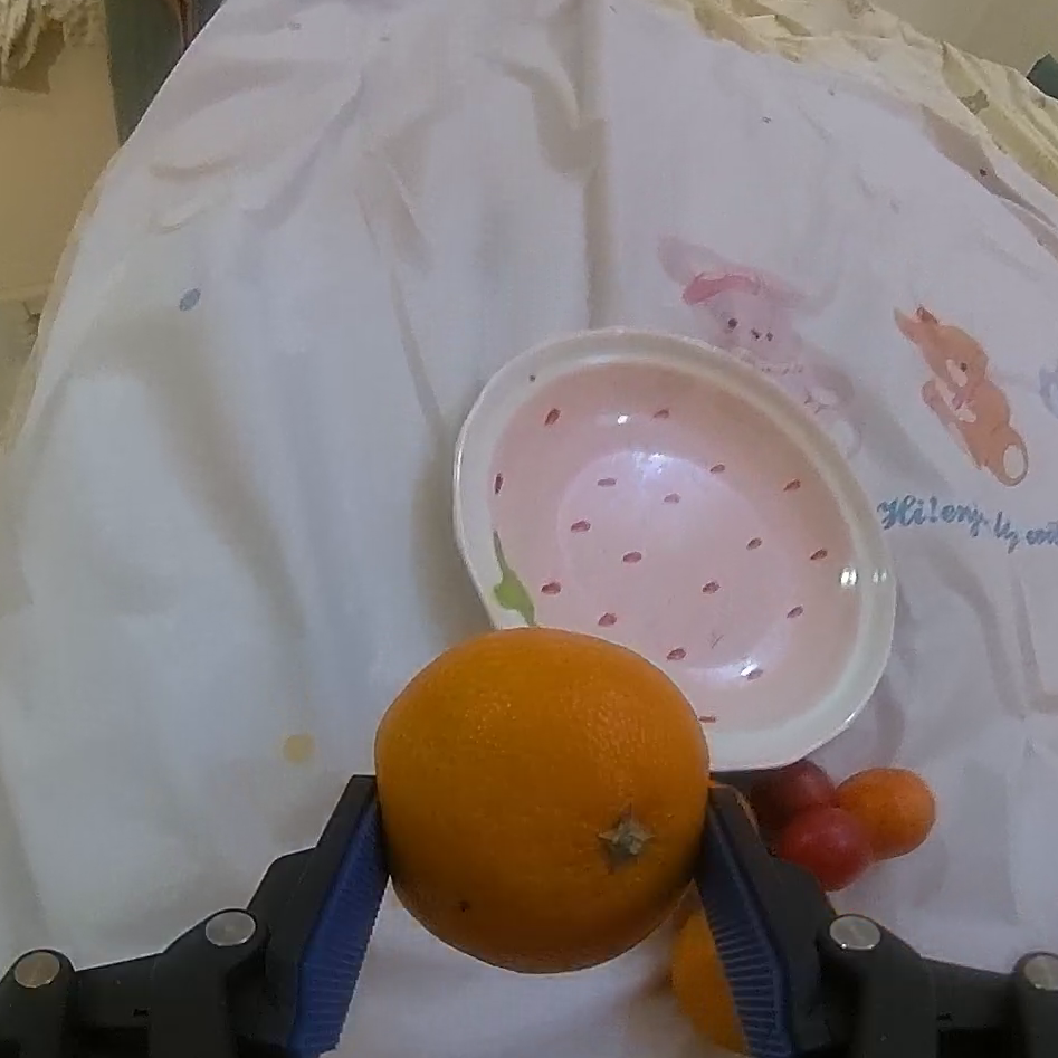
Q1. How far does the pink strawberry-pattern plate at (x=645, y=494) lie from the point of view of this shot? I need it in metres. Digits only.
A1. 0.295

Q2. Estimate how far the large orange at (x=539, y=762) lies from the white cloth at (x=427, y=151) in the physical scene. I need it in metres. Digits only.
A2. 0.378

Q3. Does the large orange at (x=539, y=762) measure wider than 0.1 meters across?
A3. No.

